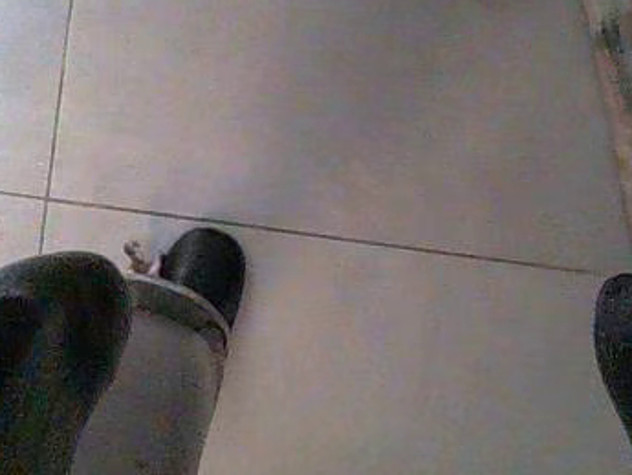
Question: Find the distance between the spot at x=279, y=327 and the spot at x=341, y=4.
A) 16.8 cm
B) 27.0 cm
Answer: B

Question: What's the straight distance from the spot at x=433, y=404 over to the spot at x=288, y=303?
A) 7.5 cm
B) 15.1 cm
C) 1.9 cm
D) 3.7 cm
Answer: B

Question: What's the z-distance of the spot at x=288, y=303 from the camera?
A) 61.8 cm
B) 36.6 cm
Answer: A

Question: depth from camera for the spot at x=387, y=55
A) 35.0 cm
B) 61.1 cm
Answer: B

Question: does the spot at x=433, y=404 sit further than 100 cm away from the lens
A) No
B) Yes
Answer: A

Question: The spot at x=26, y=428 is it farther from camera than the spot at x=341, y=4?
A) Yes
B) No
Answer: B

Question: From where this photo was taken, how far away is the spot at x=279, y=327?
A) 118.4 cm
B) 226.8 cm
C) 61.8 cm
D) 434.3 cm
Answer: C

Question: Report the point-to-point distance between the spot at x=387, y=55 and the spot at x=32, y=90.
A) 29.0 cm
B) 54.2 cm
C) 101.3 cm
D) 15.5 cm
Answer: A

